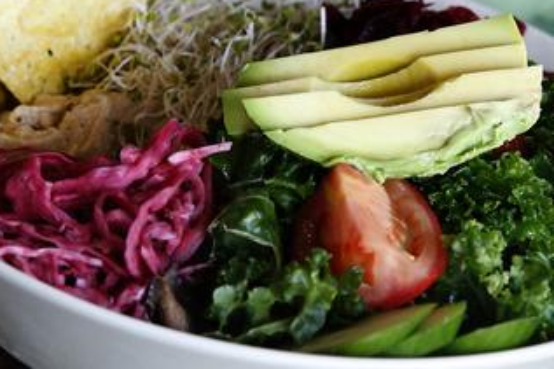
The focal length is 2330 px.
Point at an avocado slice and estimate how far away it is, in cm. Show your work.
Pixel: (399, 104)
Edge pixels: (249, 114), (539, 79)
Apparent size = √((539 − 249)² + (114 − 79)²) = 292 px
Physical size ≈ 7.3 cm
Distance = focal length × physical size ÷ apparent size = 2330 × 7.3 ÷ 292 = 58.2 cm
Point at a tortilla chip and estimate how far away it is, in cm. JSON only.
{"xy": [49, 27], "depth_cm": 65.7}
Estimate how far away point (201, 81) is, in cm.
65.9
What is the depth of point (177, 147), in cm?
59.1
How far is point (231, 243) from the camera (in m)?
0.570
